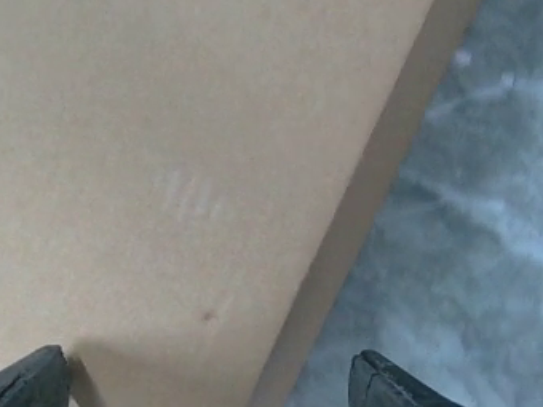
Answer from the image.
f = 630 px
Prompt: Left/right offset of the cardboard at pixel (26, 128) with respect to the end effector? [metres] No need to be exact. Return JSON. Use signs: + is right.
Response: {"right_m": -0.05}

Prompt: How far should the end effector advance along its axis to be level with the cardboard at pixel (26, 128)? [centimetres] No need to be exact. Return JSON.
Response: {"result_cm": 4}

